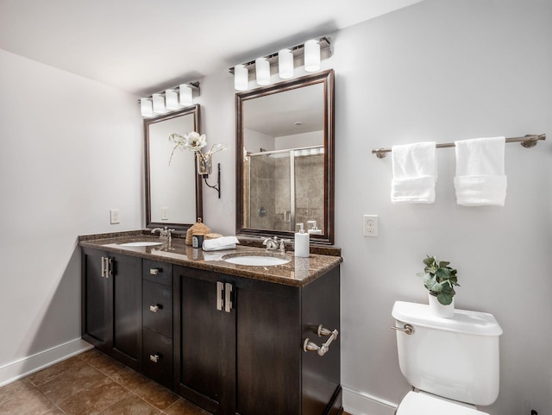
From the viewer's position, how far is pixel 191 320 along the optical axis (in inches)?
62.1

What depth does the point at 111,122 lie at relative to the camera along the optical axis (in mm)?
2463

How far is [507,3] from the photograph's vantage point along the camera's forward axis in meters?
1.26

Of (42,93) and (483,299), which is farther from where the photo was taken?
(42,93)

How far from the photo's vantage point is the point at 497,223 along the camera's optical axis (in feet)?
4.24

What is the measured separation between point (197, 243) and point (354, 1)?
170cm

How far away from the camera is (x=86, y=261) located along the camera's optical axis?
88.8 inches

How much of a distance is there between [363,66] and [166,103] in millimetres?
1605

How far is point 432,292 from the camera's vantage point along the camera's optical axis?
126 centimetres

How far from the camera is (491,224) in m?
1.30

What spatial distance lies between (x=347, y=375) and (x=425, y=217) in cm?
99

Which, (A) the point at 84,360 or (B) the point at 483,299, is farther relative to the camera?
(A) the point at 84,360

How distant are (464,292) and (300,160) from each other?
43.0 inches

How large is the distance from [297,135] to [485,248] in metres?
1.13

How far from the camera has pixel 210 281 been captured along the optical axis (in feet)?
4.85

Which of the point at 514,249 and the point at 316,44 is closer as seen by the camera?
the point at 514,249

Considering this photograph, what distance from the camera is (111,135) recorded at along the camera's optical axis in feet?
8.07

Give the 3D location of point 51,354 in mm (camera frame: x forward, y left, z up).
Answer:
(2096, 1632, -1065)

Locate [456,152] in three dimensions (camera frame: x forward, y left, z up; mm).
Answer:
(1297, -812, 248)

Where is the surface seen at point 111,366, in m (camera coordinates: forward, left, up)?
(2.07, 1.18, -1.14)

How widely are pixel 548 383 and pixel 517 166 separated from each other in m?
0.92

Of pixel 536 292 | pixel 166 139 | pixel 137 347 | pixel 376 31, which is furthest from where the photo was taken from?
pixel 166 139

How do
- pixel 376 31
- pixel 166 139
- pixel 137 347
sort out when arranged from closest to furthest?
1. pixel 376 31
2. pixel 137 347
3. pixel 166 139
